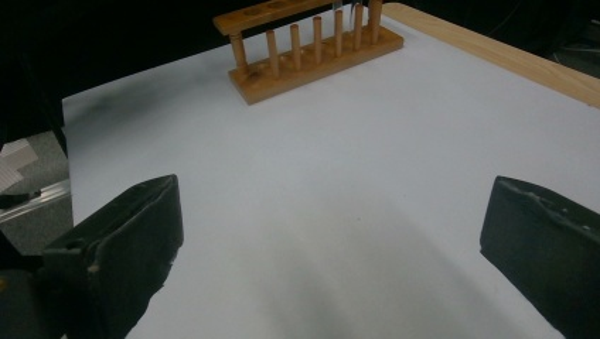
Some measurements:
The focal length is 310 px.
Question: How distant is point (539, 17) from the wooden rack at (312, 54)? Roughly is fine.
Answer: I'd say 1.40 m.

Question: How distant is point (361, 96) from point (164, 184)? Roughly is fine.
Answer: I'd say 0.32 m.

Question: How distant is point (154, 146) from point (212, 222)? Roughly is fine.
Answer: I'd say 0.14 m.

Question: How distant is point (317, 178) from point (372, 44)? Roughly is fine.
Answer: I'd say 0.24 m.

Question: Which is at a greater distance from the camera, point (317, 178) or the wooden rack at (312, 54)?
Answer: the wooden rack at (312, 54)

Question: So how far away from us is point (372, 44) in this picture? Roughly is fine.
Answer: About 0.42 m.

